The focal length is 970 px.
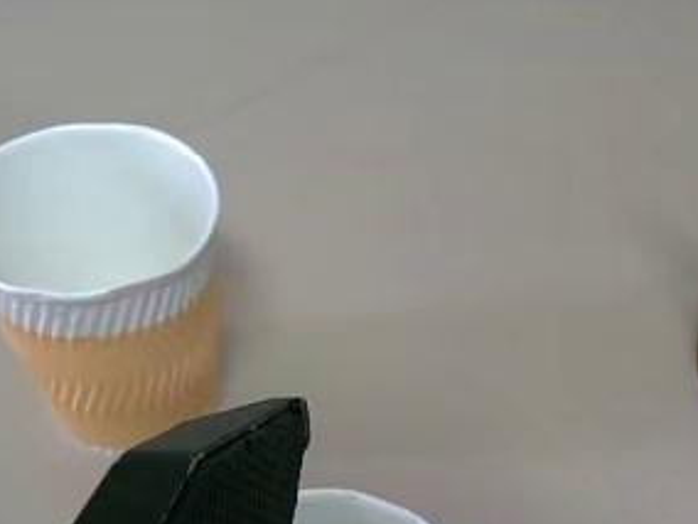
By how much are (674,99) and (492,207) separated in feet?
0.391

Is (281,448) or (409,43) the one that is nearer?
(281,448)

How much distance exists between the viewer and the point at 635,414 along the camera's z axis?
31.6cm

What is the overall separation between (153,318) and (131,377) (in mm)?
24

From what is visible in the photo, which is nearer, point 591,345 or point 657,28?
point 591,345

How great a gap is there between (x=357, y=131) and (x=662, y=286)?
0.148m

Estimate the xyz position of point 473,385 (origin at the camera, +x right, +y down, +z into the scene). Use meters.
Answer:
(0.042, 0.042, 0.327)

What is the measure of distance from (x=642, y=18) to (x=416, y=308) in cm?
23.3

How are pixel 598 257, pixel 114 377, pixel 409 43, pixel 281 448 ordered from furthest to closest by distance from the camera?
1. pixel 409 43
2. pixel 598 257
3. pixel 114 377
4. pixel 281 448

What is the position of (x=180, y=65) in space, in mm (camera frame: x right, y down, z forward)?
(-73, -87, 463)

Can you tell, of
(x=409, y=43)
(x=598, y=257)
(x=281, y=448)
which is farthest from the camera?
(x=409, y=43)

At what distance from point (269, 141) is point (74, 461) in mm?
165

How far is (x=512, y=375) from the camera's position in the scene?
32.9cm

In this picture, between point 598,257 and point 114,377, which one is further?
point 598,257

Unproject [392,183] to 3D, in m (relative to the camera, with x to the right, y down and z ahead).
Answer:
(0.018, -0.031, 0.401)

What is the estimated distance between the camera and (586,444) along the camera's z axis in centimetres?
30.8

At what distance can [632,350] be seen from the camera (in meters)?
0.335

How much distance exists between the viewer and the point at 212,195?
10.98 inches

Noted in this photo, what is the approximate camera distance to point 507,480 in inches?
11.80

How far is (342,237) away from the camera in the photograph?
0.380 meters

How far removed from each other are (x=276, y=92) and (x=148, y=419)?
0.192 meters

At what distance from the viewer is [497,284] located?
14.15 inches

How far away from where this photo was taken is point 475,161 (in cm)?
41.1
